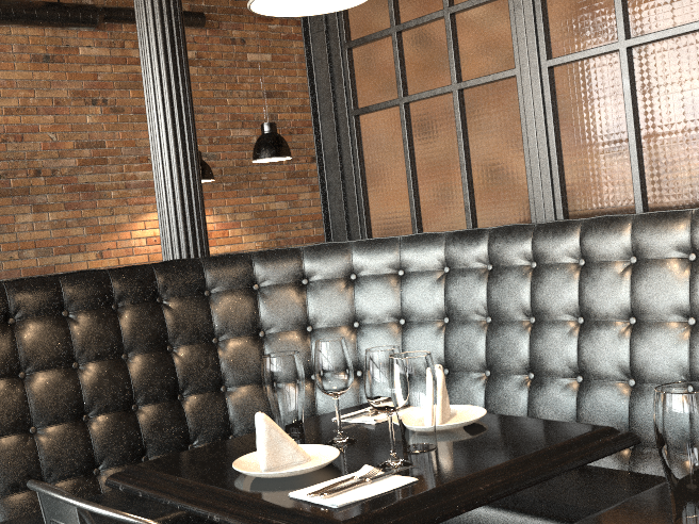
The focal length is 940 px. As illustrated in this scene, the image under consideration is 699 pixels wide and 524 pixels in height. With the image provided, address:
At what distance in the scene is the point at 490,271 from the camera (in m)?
3.15

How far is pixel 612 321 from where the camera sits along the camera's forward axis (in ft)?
9.03

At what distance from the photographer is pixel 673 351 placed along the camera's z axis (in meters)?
2.59

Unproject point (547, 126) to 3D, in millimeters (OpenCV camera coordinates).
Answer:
(716, -493, 3443)

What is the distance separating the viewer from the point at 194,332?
131 inches

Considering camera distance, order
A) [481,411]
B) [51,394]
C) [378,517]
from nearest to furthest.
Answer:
[378,517], [481,411], [51,394]

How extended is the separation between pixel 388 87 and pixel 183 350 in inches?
59.6

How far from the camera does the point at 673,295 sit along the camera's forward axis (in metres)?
2.60

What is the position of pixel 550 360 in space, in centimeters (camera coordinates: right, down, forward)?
(61, 30, 290)

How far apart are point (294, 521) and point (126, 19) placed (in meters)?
6.97

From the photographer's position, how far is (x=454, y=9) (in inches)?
146

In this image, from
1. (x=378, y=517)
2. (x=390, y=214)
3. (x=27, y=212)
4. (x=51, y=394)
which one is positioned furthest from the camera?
(x=27, y=212)

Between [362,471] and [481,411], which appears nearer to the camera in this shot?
[362,471]

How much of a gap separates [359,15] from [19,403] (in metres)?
2.25

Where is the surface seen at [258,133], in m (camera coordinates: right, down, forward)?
(-0.88, -1.23, 9.03)

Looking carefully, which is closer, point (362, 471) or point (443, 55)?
point (362, 471)

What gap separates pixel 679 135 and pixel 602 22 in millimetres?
485

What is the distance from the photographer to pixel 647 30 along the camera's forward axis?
3.12 m

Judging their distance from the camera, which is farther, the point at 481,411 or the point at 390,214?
the point at 390,214

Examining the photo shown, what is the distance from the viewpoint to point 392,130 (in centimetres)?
408

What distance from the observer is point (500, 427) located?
2.21m

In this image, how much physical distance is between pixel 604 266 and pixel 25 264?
5785 millimetres

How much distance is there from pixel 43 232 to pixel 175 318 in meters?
4.72
